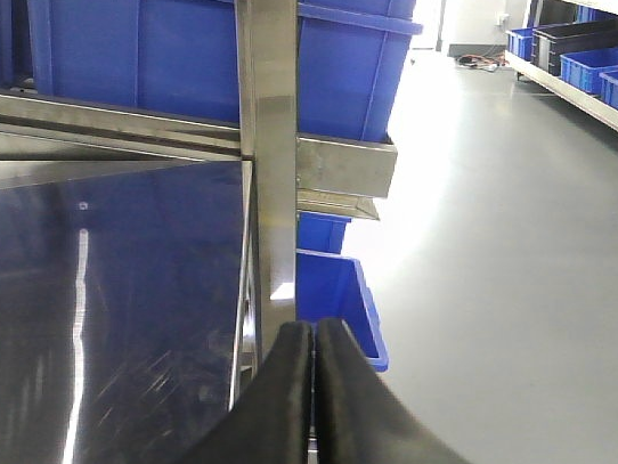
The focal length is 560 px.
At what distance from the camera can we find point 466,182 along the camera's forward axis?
103.61 inches

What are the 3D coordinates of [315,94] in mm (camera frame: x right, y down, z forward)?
(8, -178, 727)

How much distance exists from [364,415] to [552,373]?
5.295 ft

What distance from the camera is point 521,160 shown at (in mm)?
2905

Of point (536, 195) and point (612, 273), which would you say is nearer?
point (612, 273)

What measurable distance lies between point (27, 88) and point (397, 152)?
0.486 m

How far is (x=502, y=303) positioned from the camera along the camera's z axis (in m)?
1.800

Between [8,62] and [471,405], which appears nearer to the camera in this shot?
[8,62]

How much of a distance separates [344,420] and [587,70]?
375.3cm

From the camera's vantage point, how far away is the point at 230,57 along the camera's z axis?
27.40 inches

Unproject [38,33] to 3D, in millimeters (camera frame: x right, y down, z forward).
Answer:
(-325, -238, 679)

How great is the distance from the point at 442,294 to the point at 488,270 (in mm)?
247

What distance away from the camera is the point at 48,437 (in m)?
0.294

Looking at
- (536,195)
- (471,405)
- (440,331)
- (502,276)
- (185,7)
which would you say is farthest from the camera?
(536,195)

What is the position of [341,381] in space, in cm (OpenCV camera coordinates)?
(0.5, 2.4, 9.0)

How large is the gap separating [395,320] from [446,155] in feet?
4.851

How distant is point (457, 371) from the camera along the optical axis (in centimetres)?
152.0

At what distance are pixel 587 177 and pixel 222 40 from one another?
2.513 meters

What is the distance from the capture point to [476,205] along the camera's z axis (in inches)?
95.71

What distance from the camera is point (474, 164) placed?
284.5 centimetres

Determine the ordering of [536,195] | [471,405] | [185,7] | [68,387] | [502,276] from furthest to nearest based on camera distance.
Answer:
[536,195] → [502,276] → [471,405] → [185,7] → [68,387]

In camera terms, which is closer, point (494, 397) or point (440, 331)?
point (494, 397)

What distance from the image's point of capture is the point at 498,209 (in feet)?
7.892
